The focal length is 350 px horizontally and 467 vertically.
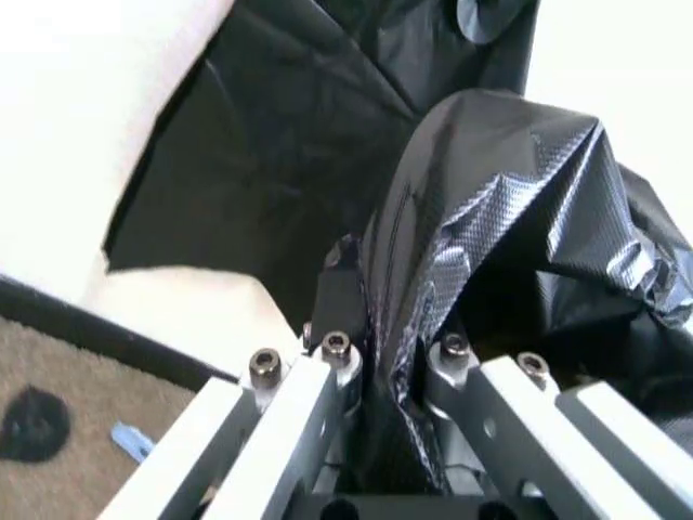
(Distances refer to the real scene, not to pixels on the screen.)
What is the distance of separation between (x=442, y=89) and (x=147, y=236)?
27.2 centimetres

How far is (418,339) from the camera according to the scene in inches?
3.71

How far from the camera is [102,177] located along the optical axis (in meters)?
0.327

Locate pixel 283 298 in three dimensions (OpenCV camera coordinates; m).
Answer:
(-0.071, 0.030, 0.409)

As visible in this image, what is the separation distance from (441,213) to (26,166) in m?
0.375

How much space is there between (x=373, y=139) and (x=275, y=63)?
0.368 feet

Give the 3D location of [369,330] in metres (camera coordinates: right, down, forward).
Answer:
(0.008, 0.015, 0.104)

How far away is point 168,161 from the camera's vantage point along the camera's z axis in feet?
0.853

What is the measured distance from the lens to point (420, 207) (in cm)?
10.1

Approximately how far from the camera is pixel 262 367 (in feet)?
0.295

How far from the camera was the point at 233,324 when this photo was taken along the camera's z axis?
480 mm

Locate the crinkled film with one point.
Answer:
(487, 206)

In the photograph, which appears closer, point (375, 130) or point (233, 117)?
point (233, 117)

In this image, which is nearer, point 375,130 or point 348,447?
point 348,447

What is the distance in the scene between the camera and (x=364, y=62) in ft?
0.914

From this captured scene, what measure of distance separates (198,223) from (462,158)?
0.278 m

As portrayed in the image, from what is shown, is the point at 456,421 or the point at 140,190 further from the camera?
the point at 140,190

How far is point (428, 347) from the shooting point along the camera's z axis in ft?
0.314
